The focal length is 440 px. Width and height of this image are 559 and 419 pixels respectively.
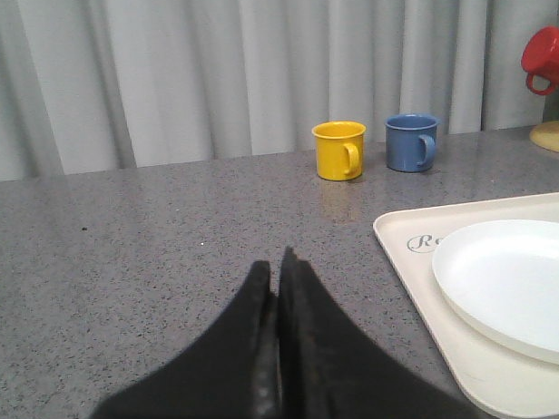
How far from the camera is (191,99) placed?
0.713 m

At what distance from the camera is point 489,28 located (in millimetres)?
733

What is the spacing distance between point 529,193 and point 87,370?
518 millimetres

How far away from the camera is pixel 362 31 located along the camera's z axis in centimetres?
70.4

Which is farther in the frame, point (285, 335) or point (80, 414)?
point (80, 414)

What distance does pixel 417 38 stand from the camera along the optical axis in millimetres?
706

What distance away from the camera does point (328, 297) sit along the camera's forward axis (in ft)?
0.323

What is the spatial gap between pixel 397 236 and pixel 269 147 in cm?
34.5

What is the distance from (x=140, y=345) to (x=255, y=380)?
33.3 cm

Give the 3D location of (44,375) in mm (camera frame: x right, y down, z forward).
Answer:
(-178, 126, 348)

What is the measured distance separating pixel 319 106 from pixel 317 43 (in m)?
0.103

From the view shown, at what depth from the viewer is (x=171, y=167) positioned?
0.747 m

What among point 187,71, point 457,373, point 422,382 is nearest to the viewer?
point 422,382

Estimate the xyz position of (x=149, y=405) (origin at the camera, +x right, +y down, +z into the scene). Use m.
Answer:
(-0.017, 0.025, 0.058)

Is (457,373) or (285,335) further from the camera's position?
(457,373)

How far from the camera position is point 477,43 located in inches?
28.40

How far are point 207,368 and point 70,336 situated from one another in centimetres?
36.6

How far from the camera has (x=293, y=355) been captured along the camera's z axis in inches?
3.52

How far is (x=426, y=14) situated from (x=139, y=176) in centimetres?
52.3

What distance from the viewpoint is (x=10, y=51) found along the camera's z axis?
0.682 metres

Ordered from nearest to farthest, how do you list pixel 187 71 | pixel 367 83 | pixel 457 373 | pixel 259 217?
pixel 457 373, pixel 259 217, pixel 187 71, pixel 367 83

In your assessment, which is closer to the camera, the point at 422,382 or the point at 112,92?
the point at 422,382

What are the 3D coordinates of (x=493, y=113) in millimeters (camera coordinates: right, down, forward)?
(380, -171, 789)
